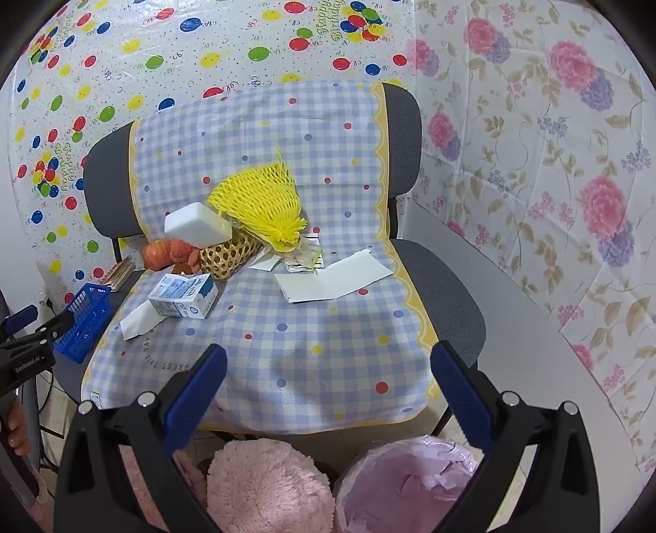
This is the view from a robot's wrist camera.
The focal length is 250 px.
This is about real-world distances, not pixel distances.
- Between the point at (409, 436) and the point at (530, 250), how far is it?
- Around 23.4 in.
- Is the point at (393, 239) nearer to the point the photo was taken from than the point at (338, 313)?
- no
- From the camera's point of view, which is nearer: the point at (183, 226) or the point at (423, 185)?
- It's the point at (183, 226).
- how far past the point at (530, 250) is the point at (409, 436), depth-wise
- 7.2 in behind.
